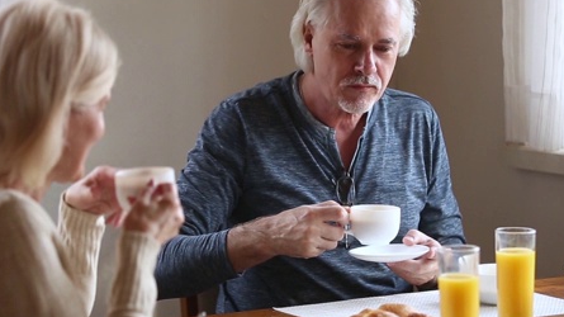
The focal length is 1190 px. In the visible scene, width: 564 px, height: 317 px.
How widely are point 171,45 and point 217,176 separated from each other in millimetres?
965

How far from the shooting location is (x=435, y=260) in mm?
2459

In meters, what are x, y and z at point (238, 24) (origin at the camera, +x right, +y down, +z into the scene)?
(-0.13, -0.42, 3.69)

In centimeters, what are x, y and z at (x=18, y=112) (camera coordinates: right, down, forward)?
(-34, -6, 151)

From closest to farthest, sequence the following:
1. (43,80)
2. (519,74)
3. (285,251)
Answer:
(43,80) < (285,251) < (519,74)

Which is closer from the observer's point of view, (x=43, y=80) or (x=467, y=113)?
(x=43, y=80)

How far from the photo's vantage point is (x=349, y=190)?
2.74 metres

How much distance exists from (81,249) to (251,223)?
63 cm

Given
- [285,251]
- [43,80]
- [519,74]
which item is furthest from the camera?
[519,74]

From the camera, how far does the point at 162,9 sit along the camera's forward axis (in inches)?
139

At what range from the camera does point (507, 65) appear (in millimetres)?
3362

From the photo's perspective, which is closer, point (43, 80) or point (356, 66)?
point (43, 80)

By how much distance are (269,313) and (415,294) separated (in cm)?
34

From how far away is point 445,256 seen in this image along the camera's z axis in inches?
73.3

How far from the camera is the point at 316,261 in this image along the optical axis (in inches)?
105

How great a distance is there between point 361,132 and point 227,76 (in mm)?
954

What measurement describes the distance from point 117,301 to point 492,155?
85.8 inches

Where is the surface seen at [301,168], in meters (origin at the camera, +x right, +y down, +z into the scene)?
(0.04, 0.02, 2.74)

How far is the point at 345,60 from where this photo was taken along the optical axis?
8.98ft

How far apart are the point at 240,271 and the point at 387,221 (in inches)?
15.3

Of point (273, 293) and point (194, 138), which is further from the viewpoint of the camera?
point (194, 138)

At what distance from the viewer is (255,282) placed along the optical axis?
270cm

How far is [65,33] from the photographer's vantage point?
1558mm
